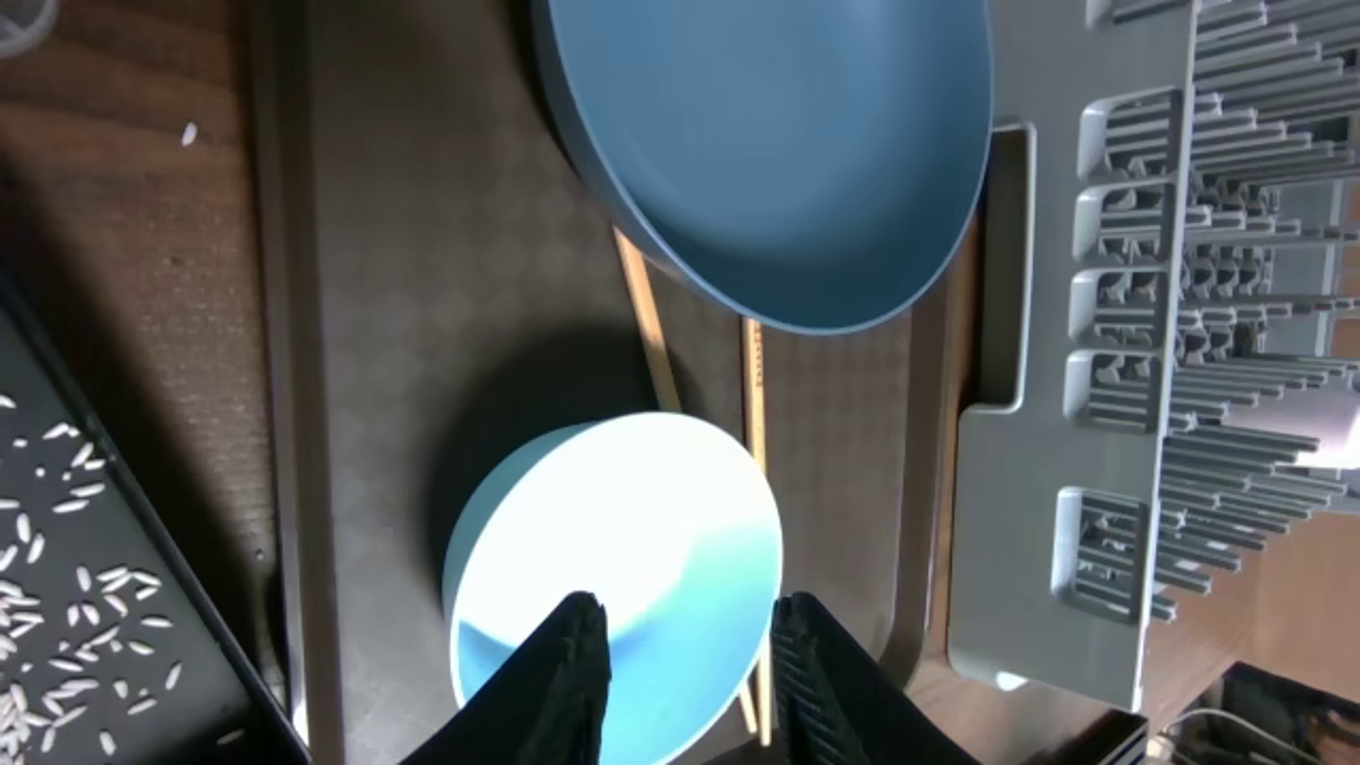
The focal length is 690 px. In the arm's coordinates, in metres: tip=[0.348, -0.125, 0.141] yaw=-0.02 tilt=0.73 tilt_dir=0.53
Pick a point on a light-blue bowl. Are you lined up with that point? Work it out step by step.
Light-blue bowl: at (625, 513)
Going straight down, the gripper lands at: (394, 452)
Error right in the picture ≈ 0.080 m
Error up in the picture ≈ -0.031 m
Picture right, in the arm's axes = (cos(yaw), sin(yaw)) = (cos(-0.02), sin(-0.02)) = (1.000, -0.020)
Picture up, in the arm's axes = (-sin(yaw), cos(yaw)) = (0.020, 1.000)
Move = error right × picture right + error up × picture up = 0.080 × (1.000, -0.020) + (-0.031) × (0.020, 1.000) = (0.079, -0.033) m
New position = tip + move = (0.348, -0.125) + (0.079, -0.033) = (0.427, -0.158) m
Length of the move = √(0.079² + (-0.033)²) = 0.086 m
Lined up (within 0.02 m)? 0.086 ≥ 0.02, so no
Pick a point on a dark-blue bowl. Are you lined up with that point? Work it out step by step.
Dark-blue bowl: at (776, 120)
Going straight down, the gripper lands at: (394, 452)
Error right in the picture ≈ 0.153 m
Error up in the picture ≈ 0.123 m
Picture right, in the arm's axes = (cos(yaw), sin(yaw)) = (cos(-0.02), sin(-0.02)) = (1.000, -0.020)
Picture up, in the arm's axes = (-sin(yaw), cos(yaw)) = (0.020, 1.000)
Move = error right × picture right + error up × picture up = 0.153 × (1.000, -0.020) + 0.123 × (0.020, 1.000) = (0.155, 0.120) m
New position = tip + move = (0.348, -0.125) + (0.155, 0.120) = (0.503, -0.005) m
Length of the move = √(0.155² + 0.120²) = 0.196 m
Lined up (within 0.02 m)? 0.196 ≥ 0.02, so no
